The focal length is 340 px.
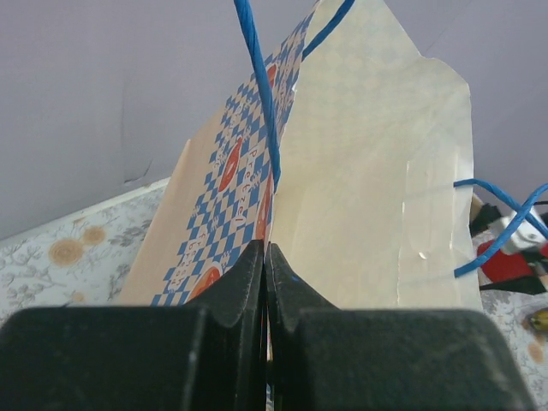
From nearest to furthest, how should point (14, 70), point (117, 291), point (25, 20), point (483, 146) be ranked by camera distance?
point (25, 20)
point (14, 70)
point (117, 291)
point (483, 146)

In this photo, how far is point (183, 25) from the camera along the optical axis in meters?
0.349

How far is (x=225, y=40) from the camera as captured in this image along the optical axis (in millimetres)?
404

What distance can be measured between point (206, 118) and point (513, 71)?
0.704 metres

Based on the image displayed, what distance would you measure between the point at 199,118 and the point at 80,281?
0.280 metres

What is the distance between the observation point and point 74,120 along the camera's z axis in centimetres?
36.3

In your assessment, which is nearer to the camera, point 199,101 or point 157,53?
point 157,53

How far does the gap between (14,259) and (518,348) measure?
0.878 metres

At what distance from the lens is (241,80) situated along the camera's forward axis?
0.489 meters

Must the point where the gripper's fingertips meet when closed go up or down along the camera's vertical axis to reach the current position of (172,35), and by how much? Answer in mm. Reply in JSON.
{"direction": "up", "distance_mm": 201}

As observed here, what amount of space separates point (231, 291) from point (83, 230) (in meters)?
0.458

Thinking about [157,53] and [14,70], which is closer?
[14,70]

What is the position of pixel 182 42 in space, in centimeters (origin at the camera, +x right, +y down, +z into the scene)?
(-9.3, -18.3, 36.7)

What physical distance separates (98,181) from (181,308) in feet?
1.638

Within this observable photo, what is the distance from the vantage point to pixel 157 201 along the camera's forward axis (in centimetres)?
53.5

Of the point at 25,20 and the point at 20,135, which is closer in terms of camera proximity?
the point at 25,20

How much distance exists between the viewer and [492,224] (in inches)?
18.56

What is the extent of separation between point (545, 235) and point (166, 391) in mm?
473

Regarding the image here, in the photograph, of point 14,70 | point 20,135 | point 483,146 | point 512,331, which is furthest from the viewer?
point 483,146

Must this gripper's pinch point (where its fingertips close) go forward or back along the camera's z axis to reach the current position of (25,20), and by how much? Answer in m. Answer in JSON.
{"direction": "forward", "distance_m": 0.107}

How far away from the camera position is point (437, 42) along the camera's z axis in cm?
83.1

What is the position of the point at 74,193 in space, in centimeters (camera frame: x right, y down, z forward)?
(-26.6, -2.1, 45.9)

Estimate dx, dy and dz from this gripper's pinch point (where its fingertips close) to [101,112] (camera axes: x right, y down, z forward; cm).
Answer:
(-18.7, -12.7, 22.9)

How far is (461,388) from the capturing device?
0.094 feet

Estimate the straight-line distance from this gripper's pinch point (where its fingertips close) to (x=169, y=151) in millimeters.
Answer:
421

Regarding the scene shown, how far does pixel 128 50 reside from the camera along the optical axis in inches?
13.13

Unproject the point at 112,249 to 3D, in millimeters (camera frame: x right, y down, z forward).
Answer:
(-219, 58, 473)
